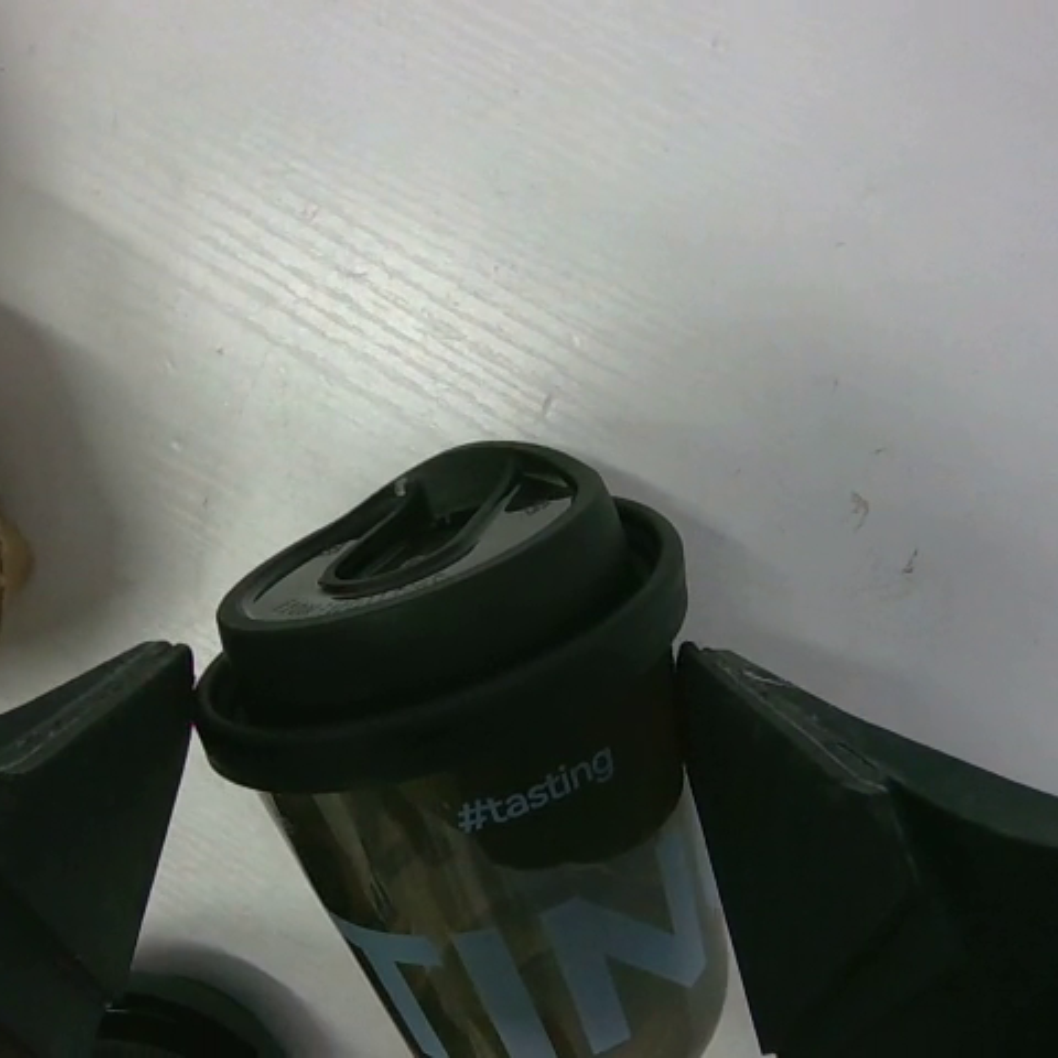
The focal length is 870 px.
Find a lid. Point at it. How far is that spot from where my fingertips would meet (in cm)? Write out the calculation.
Where the fingertips would meet: pixel (419, 635), depth ≈ 14.9 cm
Lid: pixel (488, 594), depth ≈ 11.6 cm
Ahead = object depth - fingertip depth = 11.6 - 14.9 = -3.3 cm
Right of the fingertips ≈ 1.0 cm
Down from the fingertips ≈ -1.0 cm
Distance = √(ahead² + right² + down²) = √((-3.3)² + 1.0² + (-1.0)²) = 3.6 cm
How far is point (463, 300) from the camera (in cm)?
19.4
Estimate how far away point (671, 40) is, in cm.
17.9
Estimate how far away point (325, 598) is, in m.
0.131
